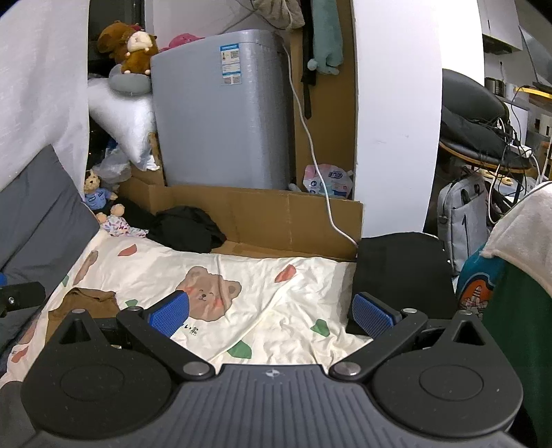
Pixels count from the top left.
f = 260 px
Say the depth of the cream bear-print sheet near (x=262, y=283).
75.0 cm
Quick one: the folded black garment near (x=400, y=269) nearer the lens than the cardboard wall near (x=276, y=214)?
Yes
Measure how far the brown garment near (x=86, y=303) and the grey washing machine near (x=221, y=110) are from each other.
76.8 cm
